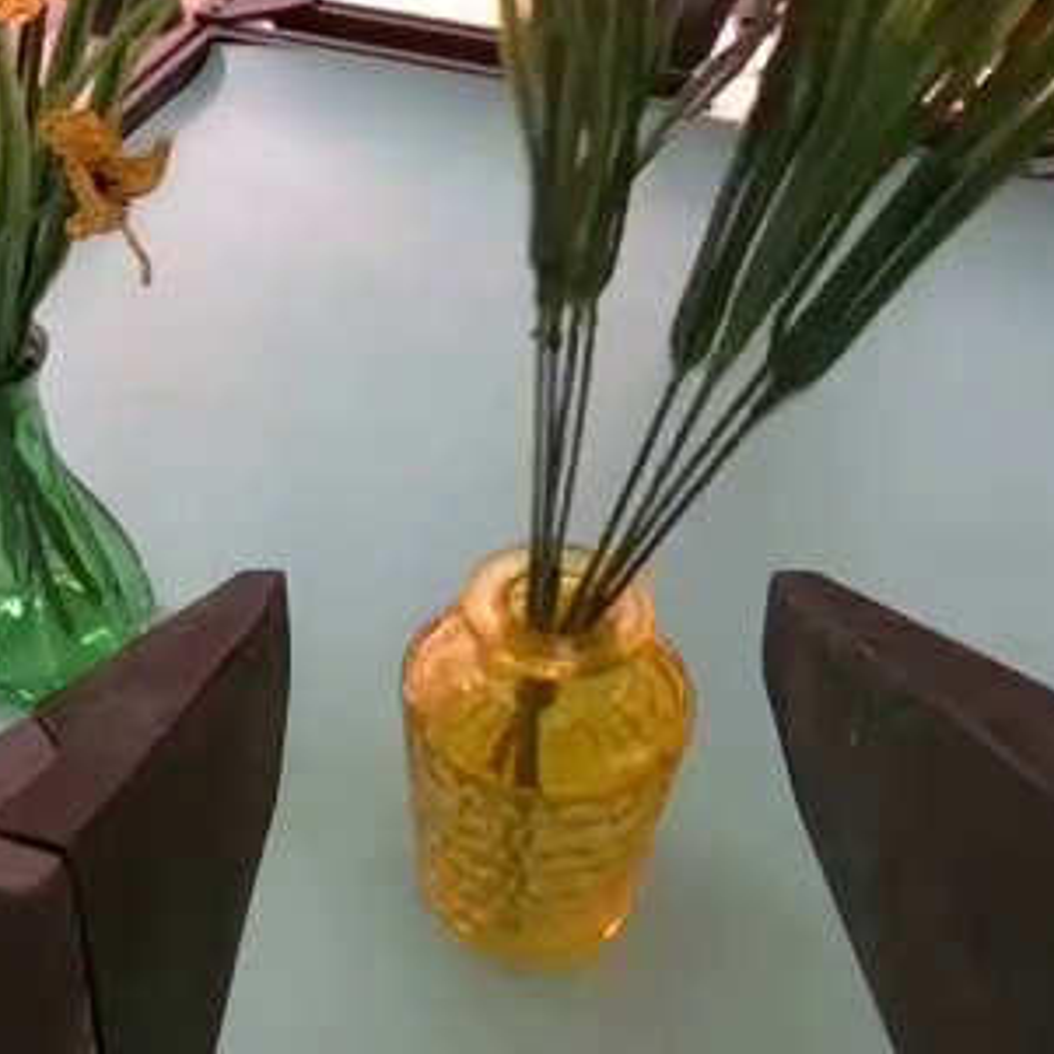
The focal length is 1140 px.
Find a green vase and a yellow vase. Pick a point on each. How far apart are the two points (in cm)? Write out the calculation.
Green vase: pixel (54, 586), depth ~ 33.7 cm
Yellow vase: pixel (551, 719), depth ~ 24.5 cm
Gap in the image plane ~ 14.0 cm
Depth gap = 33.7 - 24.5 = 9.2 cm
Total distance = sqrt(gap in the image plane**2 + depth gap**2) = sqrt(14.0**2 + 9.2**2) = 16.8 cm
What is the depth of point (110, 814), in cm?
6.2
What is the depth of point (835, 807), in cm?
9.1
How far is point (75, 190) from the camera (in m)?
0.19
